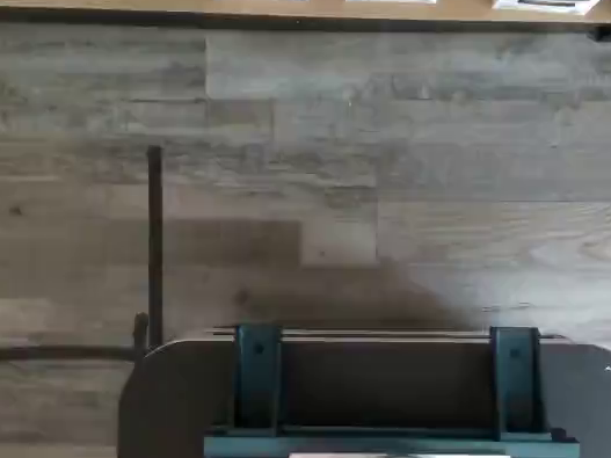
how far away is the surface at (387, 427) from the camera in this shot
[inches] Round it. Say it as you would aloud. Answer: twenty-three inches
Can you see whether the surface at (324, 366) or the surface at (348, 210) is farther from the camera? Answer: the surface at (348, 210)
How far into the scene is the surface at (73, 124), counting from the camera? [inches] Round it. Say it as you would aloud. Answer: forty inches
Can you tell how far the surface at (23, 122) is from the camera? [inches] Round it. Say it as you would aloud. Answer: forty inches
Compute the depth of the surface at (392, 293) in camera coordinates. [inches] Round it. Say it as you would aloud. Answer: thirty-nine inches
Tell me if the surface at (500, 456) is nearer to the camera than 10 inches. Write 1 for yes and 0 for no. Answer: 0
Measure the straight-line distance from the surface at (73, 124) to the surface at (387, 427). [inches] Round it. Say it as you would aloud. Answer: twenty-six inches
